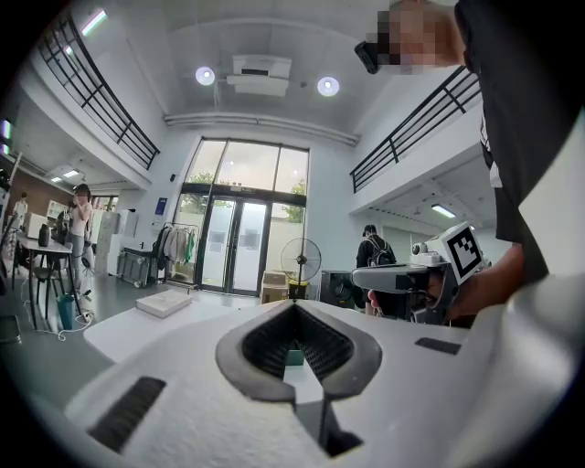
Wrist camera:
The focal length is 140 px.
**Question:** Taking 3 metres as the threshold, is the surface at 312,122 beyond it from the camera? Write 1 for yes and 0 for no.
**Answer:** 1

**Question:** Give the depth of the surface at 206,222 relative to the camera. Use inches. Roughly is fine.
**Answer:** 129 inches.

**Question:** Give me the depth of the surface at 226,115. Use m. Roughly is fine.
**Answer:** 3.12 metres.

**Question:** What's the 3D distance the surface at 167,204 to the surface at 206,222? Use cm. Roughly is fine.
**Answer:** 119 centimetres.

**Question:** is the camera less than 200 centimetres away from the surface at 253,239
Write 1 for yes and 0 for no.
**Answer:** 0

